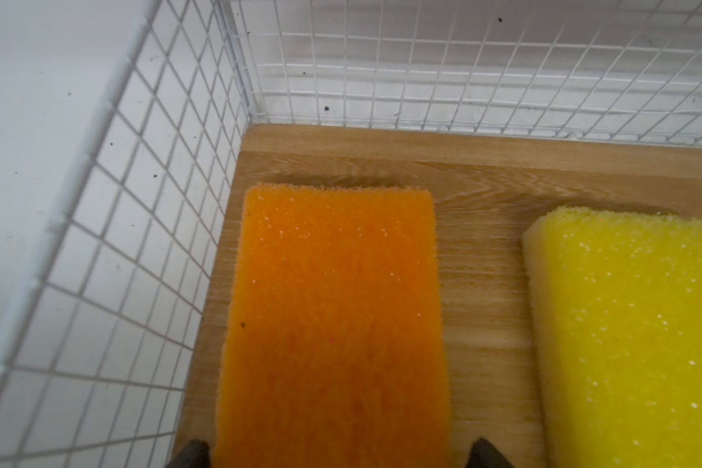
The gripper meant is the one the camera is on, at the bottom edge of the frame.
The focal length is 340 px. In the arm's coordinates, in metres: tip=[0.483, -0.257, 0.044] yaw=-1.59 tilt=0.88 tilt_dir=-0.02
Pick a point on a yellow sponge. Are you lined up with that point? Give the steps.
Yellow sponge: pixel (681, 399)
Going straight down, the gripper lands at: (331, 457)
Error right in the image: about 0.099 m
Error up in the image: about 0.013 m
Image right, in the arm's axes = (cos(yaw), sin(yaw)) = (cos(-1.59), sin(-1.59)) = (-0.019, -1.000)
Image up, in the arm's axes = (-sin(yaw), cos(yaw)) = (1.000, -0.019)
Move = error right * image right + error up * image up = 0.099 * (-0.019, -1.000) + 0.013 * (1.000, -0.019) = (0.011, -0.099) m
Goal = tip + move = (0.483, -0.257) + (0.011, -0.099) = (0.494, -0.356) m
Length of the move = sqrt(0.011^2 + (-0.099)^2) = 0.100 m
Lined up (within 0.02 m)? 0.100 >= 0.02, so no
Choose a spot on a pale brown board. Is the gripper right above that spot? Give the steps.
Pale brown board: pixel (496, 182)
Going straight down, the gripper lands at: (331, 457)
Error right in the image: about 0.071 m
Error up in the image: about 0.096 m
Image right, in the arm's axes = (cos(yaw), sin(yaw)) = (cos(-1.59), sin(-1.59)) = (-0.019, -1.000)
Image up, in the arm's axes = (-sin(yaw), cos(yaw)) = (1.000, -0.019)
Move = error right * image right + error up * image up = 0.071 * (-0.019, -1.000) + 0.096 * (1.000, -0.019) = (0.095, -0.073) m
Goal = tip + move = (0.483, -0.257) + (0.095, -0.073) = (0.578, -0.330) m
Length of the move = sqrt(0.095^2 + (-0.073)^2) = 0.120 m
Lined up (within 0.02 m)? 0.120 >= 0.02, so no
